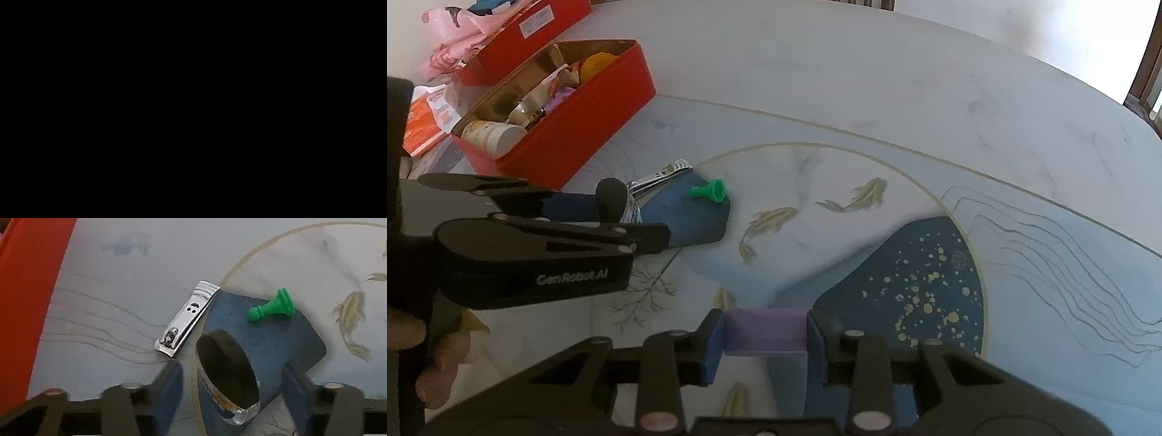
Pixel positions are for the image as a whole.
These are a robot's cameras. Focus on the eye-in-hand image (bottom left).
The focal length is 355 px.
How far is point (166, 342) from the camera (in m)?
0.182
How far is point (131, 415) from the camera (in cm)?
8.5
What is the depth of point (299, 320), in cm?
20.5
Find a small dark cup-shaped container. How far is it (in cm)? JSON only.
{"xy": [229, 375], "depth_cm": 13.1}
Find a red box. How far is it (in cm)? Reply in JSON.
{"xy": [14, 272], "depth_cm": 15.7}
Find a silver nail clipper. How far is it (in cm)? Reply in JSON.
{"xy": [187, 319], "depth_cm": 19.4}
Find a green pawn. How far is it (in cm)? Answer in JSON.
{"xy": [271, 305], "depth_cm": 20.0}
